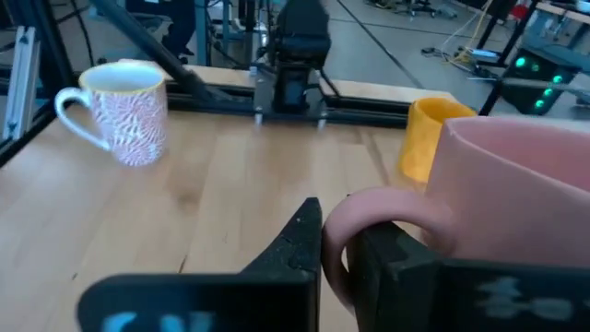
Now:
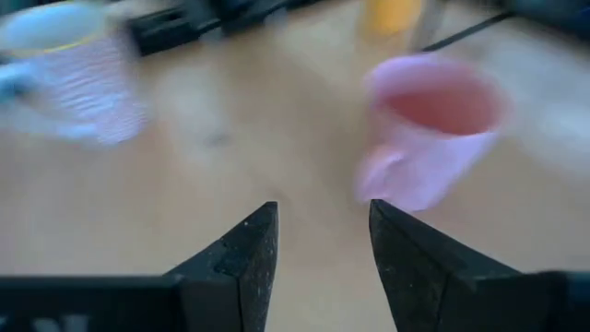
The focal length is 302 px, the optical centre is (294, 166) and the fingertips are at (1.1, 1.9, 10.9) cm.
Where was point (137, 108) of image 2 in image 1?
[154, 146]
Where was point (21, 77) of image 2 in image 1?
[79, 99]
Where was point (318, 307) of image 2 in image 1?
out of view
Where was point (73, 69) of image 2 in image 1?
[107, 106]
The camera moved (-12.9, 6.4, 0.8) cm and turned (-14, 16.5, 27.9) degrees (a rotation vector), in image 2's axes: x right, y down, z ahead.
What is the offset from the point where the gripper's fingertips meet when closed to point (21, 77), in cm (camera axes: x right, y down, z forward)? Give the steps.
In image 1: (79, 99)
Lens distortion: small
With the camera's turn undone = (79, 99) rotated by (14, -16.5, -27.9) degrees = (-139, 165)
Shift in x = -139 - 21 = -160 px
Pixels from centre = -139 - 294 = -433 px
Depth = (focal length * move right - pixels from centre * move ahead) / shift = (302 * (-12.9) - (-433) * 0.8) / (-160) = (-3895.8 - (-346.4)) / (-160) = -3549.4 / (-160) = 22.2 cm
Right of the camera: about -20.3 cm
Down from the camera: about -6.7 cm
From the fingertips = (right, down, depth) - fingertips = (-20.3, -6.7, 22.2) - (1.1, 1.9, 10.9) = (-21.4, -8.6, 11.3) cm
Between the fingers? no
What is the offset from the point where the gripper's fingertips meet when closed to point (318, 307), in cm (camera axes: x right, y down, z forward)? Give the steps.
In image 1: out of view, so can't triangulate
Estimated depth: about 20.3 cm
Right of the camera = (x - centre x) * depth / focal length = (318 - 294) * 20.3 / 302 = 1.6 cm
Down from the camera = (y - centre y) * depth / focal length = (307 - 166) * 20.3 / 302 = 9.5 cm
From the fingertips = (right, down, depth) - fingertips = (1.6, 9.5, 20.3) - (1.1, 1.9, 10.9) = (0.5, 7.6, 9.4) cm
Between the fingers? no
